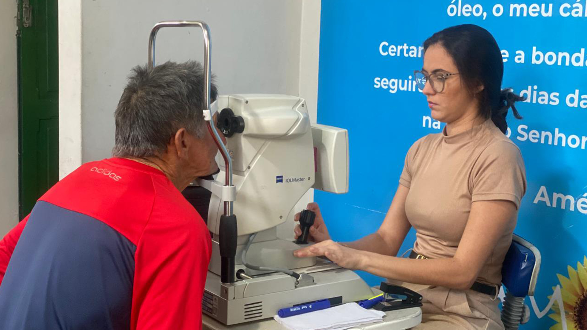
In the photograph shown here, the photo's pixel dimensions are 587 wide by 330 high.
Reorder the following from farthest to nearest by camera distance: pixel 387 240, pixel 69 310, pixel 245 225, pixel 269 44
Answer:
pixel 269 44
pixel 387 240
pixel 245 225
pixel 69 310

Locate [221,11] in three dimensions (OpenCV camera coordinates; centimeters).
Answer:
(-31, -66, 274)

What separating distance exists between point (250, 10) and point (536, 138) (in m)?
1.39

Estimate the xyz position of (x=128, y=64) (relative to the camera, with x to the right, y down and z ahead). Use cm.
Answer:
(-64, -39, 244)

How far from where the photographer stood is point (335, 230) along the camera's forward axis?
9.94 feet

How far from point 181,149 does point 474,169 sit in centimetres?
84

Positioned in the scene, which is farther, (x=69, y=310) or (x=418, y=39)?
(x=418, y=39)

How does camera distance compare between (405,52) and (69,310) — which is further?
(405,52)

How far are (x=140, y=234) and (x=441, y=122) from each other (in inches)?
61.0

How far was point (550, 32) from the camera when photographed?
2.11 m

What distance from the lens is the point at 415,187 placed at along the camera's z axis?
1927mm

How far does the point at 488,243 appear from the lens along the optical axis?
1676 millimetres

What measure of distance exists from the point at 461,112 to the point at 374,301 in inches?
24.8

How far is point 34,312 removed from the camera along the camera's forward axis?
1.19 metres

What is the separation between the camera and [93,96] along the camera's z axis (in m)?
2.35

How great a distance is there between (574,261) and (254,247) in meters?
1.17

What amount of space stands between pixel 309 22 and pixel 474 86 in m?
1.43

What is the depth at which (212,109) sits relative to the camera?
1353 mm

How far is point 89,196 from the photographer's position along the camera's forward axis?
4.08 feet

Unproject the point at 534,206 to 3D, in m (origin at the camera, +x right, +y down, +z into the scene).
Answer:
(0.83, 0.14, 2.18)

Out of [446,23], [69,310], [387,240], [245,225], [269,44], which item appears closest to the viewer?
[69,310]

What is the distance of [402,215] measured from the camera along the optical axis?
6.75ft

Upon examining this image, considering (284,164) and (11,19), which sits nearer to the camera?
(284,164)
